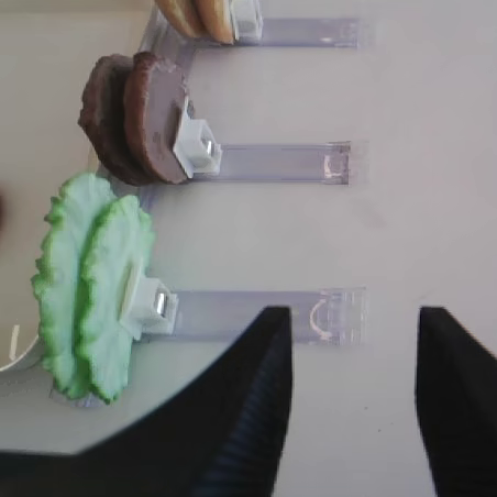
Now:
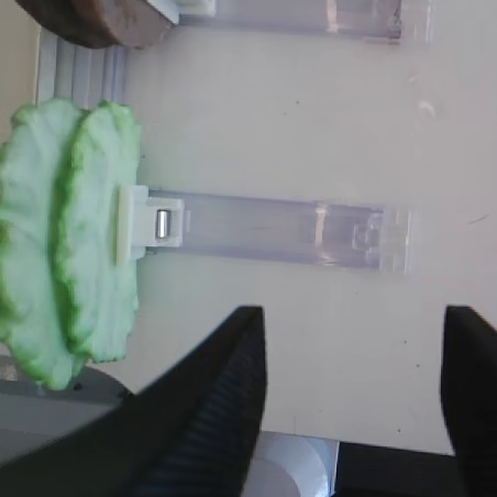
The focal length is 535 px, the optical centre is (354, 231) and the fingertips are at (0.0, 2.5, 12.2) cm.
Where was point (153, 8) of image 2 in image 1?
[176, 158]
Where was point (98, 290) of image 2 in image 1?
[101, 330]
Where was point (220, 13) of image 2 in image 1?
[222, 173]
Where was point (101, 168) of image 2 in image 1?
[125, 232]
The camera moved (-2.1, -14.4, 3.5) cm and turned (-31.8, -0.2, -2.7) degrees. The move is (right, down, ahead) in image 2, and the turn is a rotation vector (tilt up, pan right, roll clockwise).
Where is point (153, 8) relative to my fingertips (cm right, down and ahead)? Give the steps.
Same point in image 1: (176, 158)
Lens distortion: small
Without the rotation = (176, 158) rotated by (31.8, 0.2, 2.7) degrees = (140, -223)
Shift in y = -223 - 8 = -231 px
Pixels from centre = -223 - 231 = -454 px
Depth = (focal length × move down - pixels from centre × move ahead) / shift = (535 × (-14.4) - (-454) × 3.5) / (-231) = (-7704 - (-1589)) / (-231) = -6115 / (-231) = 26.5 cm
Right of the camera ≈ -9.9 cm
Down from the camera ≈ -10.9 cm
From the fingertips = (right, down, depth) - fingertips = (-9.9, -10.9, 26.5) - (0.0, 2.5, 12.2) = (-9.9, -13.4, 14.3) cm
Between the fingers? no
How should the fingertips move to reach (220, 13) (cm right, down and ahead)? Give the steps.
Same point in image 1: (222, 173)
Lens distortion: small
Without the rotation = (222, 173) rotated by (31.8, 0.2, 2.7) degrees = (201, -195)
Shift in y = -195 - 13 = -208 px
Pixels from centre = -195 - 231 = -426 px
Depth = (focal length × move down - pixels from centre × move ahead) / shift = (535 × (-14.4) - (-426) × 3.5) / (-208) = (-7704 - (-1491)) / (-208) = -6213 / (-208) = 29.9 cm
Right of the camera = (x - centre x) × depth / focal length = (220 - 354) × 29.9 / 535 = -7.5 cm
Down from the camera = (y - centre y) × depth / focal length = (13 - 231) × 29.9 / 535 = -12.2 cm
From the fingertips = (right, down, depth) - fingertips = (-7.5, -12.2, 29.9) - (0.0, 2.5, 12.2) = (-7.5, -14.7, 17.7) cm
Between the fingers? no
